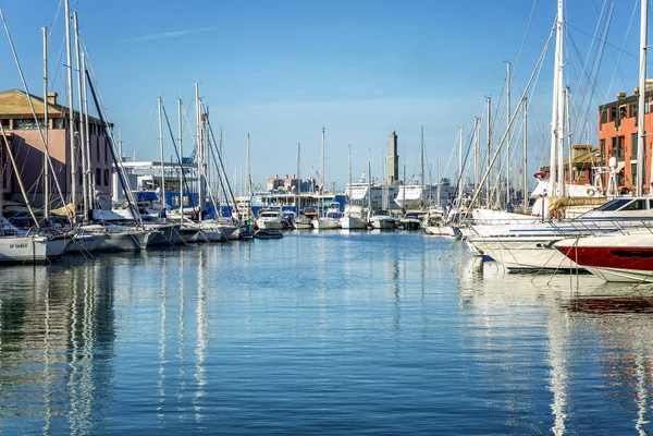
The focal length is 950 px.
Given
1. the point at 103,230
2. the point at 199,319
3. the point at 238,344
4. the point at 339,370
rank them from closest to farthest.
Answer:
1. the point at 339,370
2. the point at 238,344
3. the point at 199,319
4. the point at 103,230

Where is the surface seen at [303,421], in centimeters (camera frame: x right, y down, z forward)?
(-36, 314, 1463)

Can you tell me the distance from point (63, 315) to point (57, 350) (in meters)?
7.05

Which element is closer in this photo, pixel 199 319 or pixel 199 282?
pixel 199 319

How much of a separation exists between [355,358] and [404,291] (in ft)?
51.5

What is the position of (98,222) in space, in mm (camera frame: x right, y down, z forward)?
(-15324, 329, 63562)

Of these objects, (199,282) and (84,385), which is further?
(199,282)

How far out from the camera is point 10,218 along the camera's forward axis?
2359 inches

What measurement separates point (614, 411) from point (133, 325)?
1472 centimetres

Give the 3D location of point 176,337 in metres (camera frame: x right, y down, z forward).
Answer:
(-3.74, 2.98, 23.61)

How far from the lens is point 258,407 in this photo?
51.3ft

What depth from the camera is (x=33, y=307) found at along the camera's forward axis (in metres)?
30.2

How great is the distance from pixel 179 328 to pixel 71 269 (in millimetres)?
23190

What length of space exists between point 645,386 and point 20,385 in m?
11.4

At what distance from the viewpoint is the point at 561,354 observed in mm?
20297

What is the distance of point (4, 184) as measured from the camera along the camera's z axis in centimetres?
7644

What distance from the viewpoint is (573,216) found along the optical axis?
41312 mm

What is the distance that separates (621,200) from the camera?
37.8 meters

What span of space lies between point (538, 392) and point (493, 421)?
2263 millimetres

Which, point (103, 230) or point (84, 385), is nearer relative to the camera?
point (84, 385)

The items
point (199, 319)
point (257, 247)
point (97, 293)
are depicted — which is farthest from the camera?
point (257, 247)

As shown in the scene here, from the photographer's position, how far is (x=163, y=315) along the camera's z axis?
28406mm

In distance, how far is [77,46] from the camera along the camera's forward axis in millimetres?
62344
